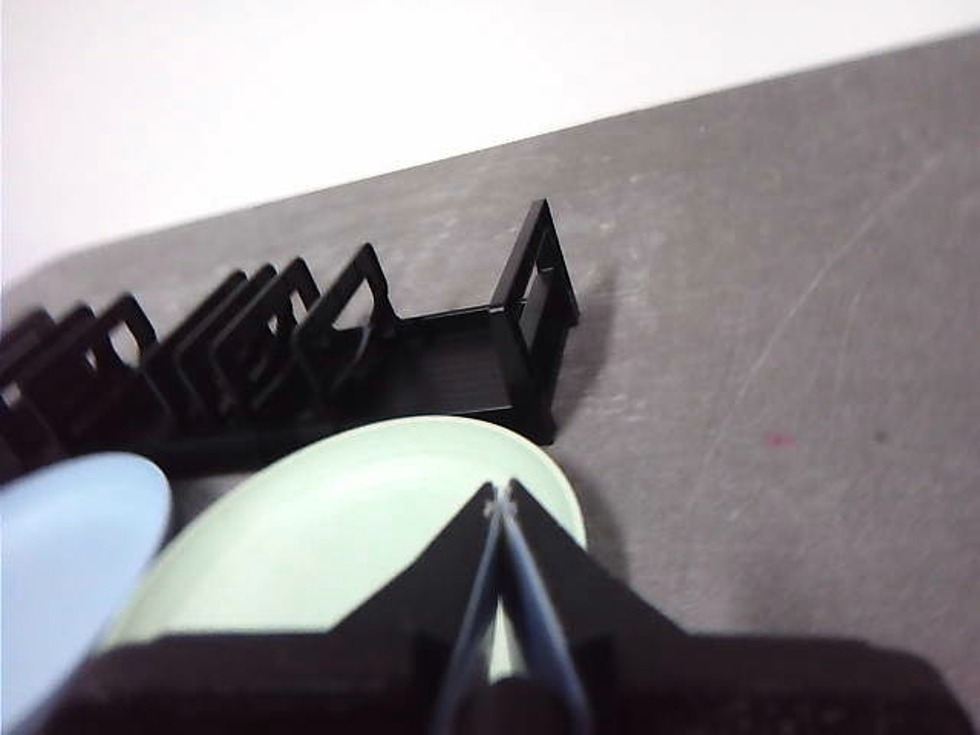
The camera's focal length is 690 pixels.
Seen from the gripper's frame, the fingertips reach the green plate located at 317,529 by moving nine centimetres to the left, twelve centimetres down and seventeen centimetres forward.
